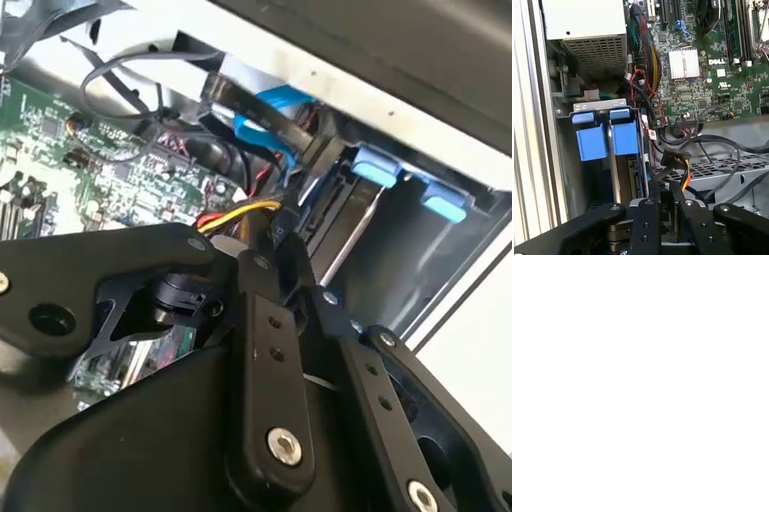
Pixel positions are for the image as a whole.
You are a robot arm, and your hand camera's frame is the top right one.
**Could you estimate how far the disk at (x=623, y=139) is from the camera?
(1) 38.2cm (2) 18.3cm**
(2) 18.3cm

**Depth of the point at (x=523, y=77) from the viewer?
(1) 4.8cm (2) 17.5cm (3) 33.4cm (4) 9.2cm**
(3) 33.4cm

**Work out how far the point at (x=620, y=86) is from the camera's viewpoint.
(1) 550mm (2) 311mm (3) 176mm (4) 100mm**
(2) 311mm

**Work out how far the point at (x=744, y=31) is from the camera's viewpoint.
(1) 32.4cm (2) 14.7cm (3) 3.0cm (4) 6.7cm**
(1) 32.4cm

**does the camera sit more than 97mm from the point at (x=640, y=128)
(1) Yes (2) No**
(1) Yes

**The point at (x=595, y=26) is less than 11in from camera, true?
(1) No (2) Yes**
(2) Yes

